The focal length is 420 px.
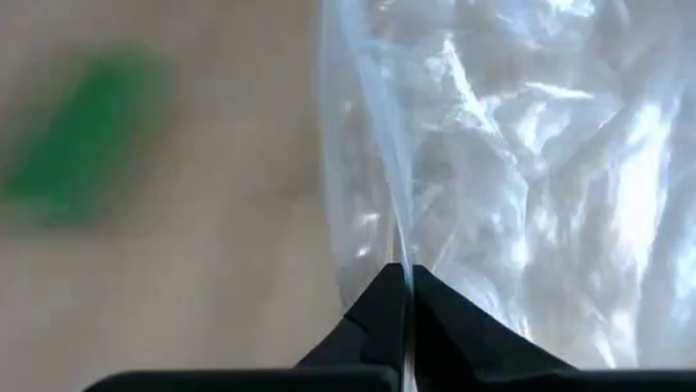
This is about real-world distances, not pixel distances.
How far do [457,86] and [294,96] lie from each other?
113 millimetres

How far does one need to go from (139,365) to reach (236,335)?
0.050 meters

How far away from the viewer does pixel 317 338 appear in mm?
240

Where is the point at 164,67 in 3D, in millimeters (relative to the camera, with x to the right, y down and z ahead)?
(-121, -85, 286)

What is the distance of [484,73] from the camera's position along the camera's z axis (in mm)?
292

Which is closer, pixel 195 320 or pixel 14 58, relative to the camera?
pixel 195 320

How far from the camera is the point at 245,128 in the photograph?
281 mm

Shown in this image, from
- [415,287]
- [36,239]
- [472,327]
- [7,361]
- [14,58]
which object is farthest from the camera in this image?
[14,58]

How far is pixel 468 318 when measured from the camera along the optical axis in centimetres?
7.3

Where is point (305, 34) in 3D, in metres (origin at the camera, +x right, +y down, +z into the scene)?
(-0.031, -0.121, 0.320)

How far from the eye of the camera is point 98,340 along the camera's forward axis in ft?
0.717

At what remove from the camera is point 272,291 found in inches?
9.64

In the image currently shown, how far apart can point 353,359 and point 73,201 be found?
0.790 ft

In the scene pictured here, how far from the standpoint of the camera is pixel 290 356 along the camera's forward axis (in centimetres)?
23.3

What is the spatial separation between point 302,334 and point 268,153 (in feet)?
0.383

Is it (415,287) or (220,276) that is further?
(220,276)

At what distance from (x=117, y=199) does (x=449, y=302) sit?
0.228 metres

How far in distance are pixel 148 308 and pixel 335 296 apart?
0.103 m

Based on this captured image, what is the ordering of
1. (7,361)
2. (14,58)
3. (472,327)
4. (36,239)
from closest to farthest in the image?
(472,327)
(7,361)
(36,239)
(14,58)

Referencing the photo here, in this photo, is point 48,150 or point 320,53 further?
point 320,53

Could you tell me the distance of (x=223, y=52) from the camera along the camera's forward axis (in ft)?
0.983

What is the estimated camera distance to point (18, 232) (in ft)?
0.759

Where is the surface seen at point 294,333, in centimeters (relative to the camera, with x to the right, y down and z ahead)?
(-3.0, 7.8, 23.8)
